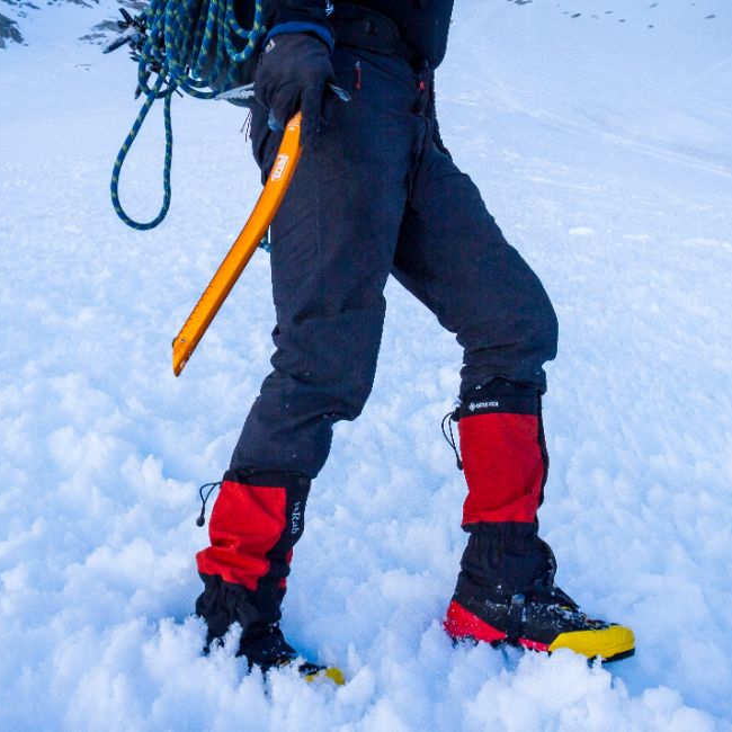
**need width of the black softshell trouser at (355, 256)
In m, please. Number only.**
0.465

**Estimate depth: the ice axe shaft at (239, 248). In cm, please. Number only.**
128.7

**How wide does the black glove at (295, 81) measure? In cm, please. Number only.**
12.5

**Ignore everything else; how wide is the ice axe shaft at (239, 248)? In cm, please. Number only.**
3.3

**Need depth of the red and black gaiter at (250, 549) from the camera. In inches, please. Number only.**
47.7

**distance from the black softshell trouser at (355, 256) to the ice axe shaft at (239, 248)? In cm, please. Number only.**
19.4

